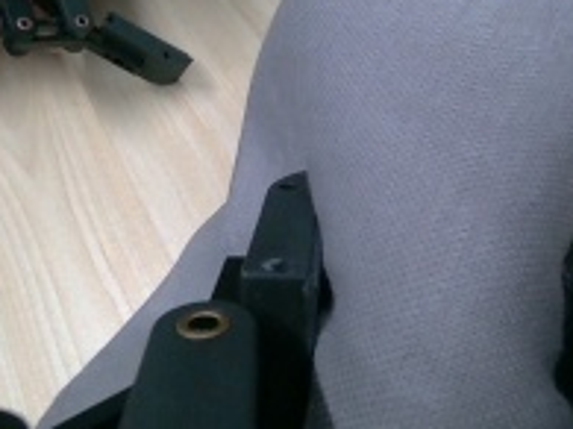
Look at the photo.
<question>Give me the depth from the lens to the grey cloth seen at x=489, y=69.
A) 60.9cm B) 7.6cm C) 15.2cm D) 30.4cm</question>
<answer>B</answer>
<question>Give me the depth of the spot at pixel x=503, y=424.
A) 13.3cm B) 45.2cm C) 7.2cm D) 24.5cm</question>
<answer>C</answer>
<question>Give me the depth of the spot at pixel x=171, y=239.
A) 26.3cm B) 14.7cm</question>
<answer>A</answer>
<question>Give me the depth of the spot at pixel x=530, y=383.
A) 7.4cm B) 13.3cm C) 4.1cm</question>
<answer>A</answer>
